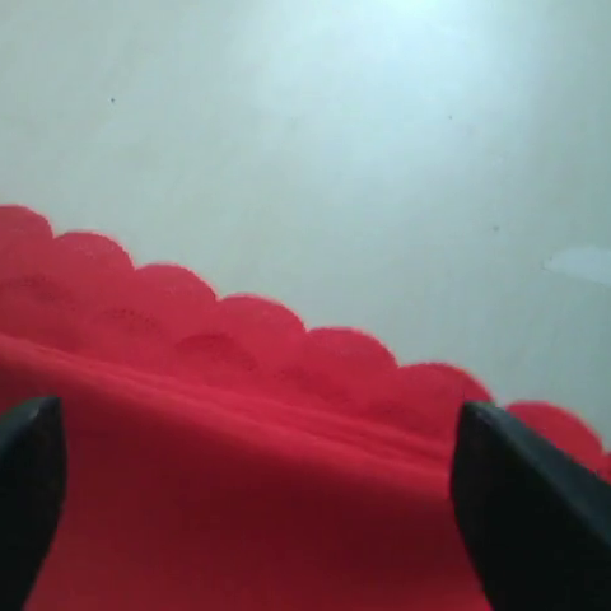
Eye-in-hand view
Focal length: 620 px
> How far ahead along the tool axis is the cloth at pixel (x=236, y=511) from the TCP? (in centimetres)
7.0 centimetres
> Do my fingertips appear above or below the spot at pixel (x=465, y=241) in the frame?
below
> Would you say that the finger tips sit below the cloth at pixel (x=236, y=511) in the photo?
no
